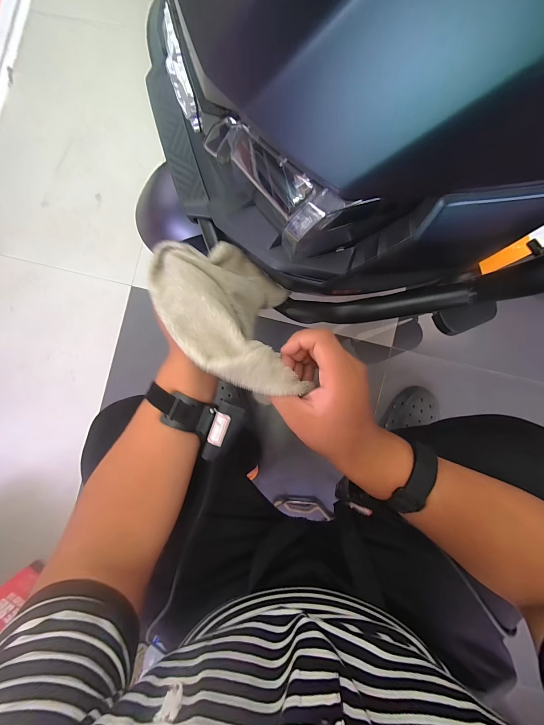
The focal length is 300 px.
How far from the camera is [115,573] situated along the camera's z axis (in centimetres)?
28.4

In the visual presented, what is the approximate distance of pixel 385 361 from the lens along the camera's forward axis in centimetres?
88.0

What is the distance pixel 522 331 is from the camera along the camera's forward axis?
1080 millimetres

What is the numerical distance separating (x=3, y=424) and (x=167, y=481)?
3.524 feet

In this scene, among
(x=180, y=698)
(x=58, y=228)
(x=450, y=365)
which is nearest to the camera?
(x=180, y=698)

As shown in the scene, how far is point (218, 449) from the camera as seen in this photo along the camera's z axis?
33.1cm

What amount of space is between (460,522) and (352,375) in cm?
16.0

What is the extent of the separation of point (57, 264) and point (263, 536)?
1.063 metres

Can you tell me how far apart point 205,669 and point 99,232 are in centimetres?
115.8

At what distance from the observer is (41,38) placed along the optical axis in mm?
1049

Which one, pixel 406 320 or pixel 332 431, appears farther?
pixel 406 320

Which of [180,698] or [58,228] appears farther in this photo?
[58,228]

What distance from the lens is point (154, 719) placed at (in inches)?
7.23

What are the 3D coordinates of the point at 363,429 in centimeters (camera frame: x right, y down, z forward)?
(8.5, 6.1, 27.5)

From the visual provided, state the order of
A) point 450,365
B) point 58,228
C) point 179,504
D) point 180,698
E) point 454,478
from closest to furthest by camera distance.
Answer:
point 180,698 < point 454,478 < point 179,504 < point 450,365 < point 58,228

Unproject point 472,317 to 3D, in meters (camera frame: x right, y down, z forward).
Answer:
(0.413, -0.093, 0.617)

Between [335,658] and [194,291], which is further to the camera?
[194,291]

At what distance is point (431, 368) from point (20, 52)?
1.753 m

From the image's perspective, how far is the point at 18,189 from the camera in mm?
1018

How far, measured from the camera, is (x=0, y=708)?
18.1 centimetres

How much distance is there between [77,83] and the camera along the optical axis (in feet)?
3.313

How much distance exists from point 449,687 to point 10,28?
194.9cm

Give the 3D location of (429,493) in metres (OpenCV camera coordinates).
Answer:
(0.144, 0.120, 0.274)
